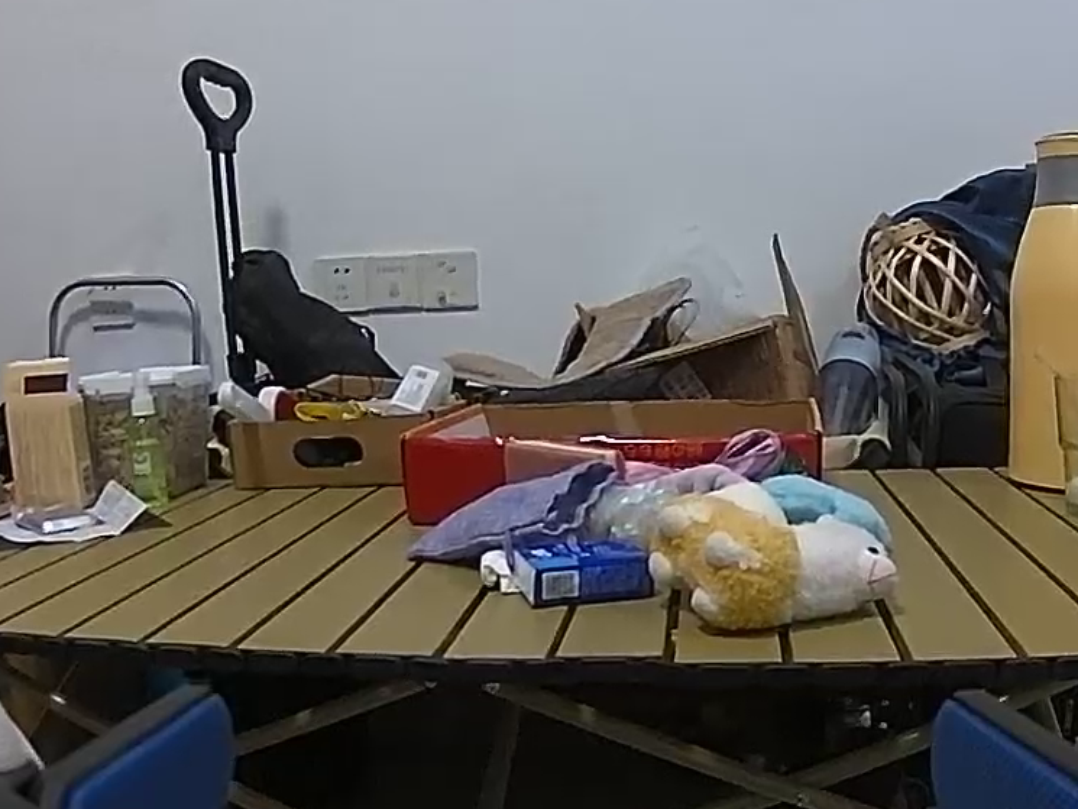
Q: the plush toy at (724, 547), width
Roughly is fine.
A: That'd be about 12 cm.
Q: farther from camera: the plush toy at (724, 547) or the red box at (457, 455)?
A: Probably the red box.
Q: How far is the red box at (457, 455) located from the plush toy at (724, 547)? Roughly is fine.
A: They're about 34 cm apart.
